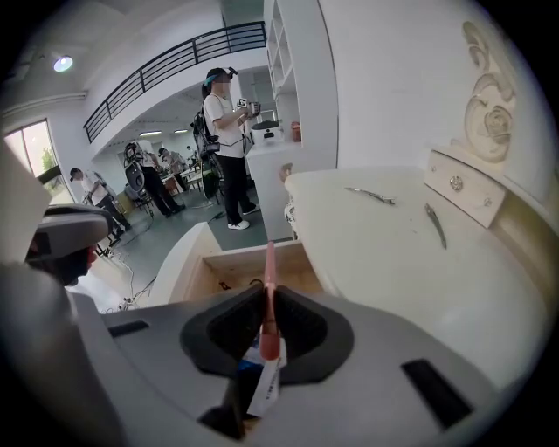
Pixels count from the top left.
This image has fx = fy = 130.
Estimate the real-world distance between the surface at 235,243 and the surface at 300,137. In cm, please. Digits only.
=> 118.4
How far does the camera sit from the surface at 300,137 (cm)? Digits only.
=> 106.4
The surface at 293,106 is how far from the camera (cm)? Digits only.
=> 107.0
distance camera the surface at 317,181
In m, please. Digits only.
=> 0.251
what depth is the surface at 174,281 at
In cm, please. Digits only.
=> 14.7
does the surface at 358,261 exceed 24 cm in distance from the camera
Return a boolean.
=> False
